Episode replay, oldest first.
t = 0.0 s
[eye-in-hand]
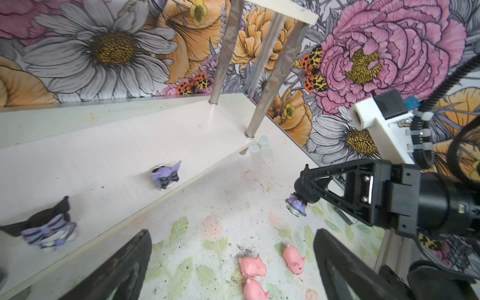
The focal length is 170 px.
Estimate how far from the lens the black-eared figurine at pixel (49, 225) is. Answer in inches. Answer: It's 6.9 inches away.
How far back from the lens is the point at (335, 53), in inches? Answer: That's 22.7 inches.
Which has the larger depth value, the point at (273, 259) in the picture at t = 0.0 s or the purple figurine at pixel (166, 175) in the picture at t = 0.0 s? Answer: The point at (273, 259) in the picture at t = 0.0 s is further.
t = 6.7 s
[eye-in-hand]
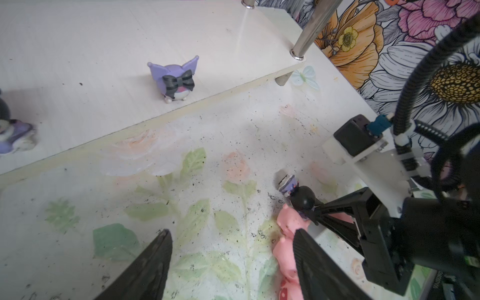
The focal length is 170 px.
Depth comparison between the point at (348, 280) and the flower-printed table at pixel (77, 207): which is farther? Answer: The flower-printed table at pixel (77, 207).
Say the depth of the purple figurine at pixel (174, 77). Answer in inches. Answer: 6.3 inches from the camera.
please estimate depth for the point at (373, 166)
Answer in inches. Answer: Roughly 6.7 inches.
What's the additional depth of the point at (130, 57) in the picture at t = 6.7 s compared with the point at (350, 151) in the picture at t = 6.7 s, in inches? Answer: The point at (130, 57) in the picture at t = 6.7 s is 1.1 inches farther back.
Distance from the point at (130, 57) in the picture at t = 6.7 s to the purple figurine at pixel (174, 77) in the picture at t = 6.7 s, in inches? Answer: Close to 3.6 inches.
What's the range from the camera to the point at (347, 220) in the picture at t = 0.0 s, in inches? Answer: 18.4 inches.
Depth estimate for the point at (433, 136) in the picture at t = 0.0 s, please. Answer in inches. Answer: 7.6 inches from the camera.
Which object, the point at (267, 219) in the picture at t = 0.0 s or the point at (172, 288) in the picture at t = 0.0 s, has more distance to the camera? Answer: The point at (267, 219) in the picture at t = 0.0 s is farther.
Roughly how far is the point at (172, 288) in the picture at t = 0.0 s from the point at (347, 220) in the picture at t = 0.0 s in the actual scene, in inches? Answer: Close to 18.2 inches.
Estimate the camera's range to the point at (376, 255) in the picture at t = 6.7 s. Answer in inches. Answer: Somewhere near 6.0 inches.
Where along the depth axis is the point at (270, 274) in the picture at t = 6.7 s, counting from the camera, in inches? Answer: 8.1 inches.
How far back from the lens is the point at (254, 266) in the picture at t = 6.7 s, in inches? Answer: It's 8.0 inches away.
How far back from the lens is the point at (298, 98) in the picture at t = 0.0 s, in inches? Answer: Its depth is about 27.9 inches.
